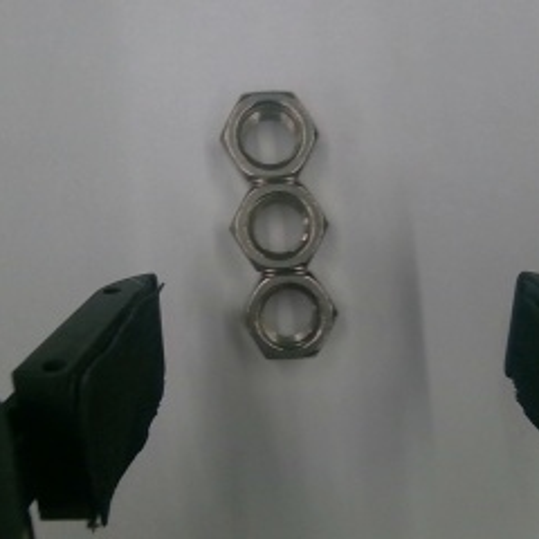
the small steel hex nut @ <263, 106> range from camera (cm): 11.6
the small steel hex nut @ <263, 106> real width (cm): 2.2
